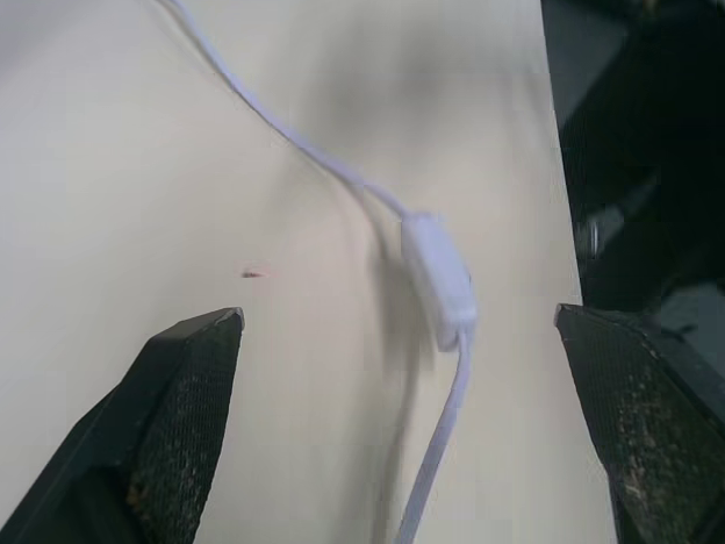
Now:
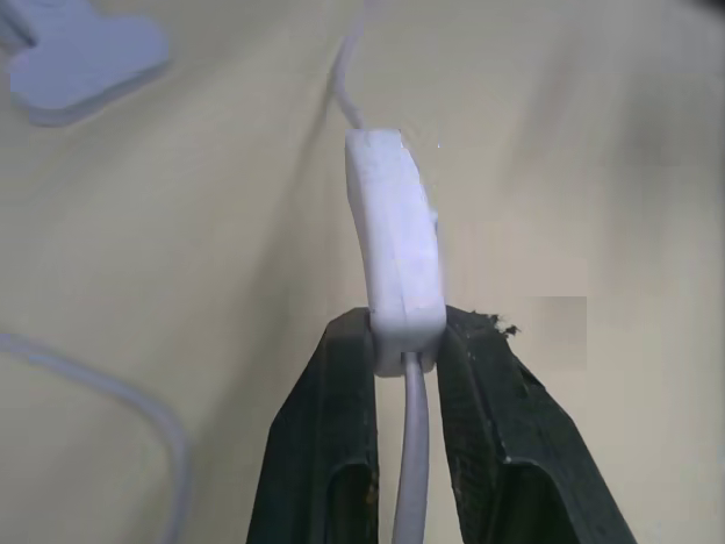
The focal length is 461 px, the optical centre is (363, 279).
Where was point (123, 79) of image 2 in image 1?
out of view
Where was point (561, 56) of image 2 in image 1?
[381, 40]
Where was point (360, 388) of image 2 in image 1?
on the gripper
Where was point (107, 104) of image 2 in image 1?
out of view
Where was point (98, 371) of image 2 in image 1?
out of view
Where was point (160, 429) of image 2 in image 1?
out of view
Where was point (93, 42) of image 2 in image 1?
out of view
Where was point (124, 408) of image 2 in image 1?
out of view
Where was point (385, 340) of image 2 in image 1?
moved
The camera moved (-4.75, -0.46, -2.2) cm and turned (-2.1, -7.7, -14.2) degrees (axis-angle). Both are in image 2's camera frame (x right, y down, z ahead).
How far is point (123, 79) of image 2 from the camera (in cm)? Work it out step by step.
Same point in image 1: out of view, so can't triangulate
Depth ≈ 21.5 cm
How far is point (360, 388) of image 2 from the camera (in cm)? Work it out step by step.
Same point in image 1: it moves with the camera, so can't triangulate
Depth ≈ 7.0 cm
